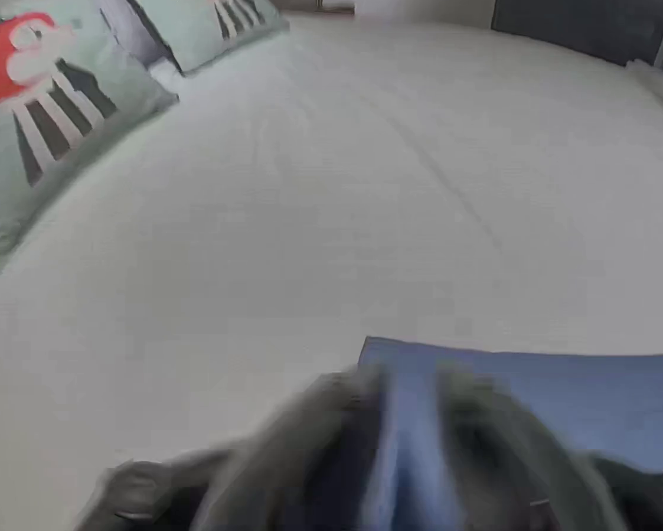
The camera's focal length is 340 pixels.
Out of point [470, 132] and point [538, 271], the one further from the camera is point [470, 132].
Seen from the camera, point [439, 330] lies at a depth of 0.234 m.
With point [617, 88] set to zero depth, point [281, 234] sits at -0.232 m.
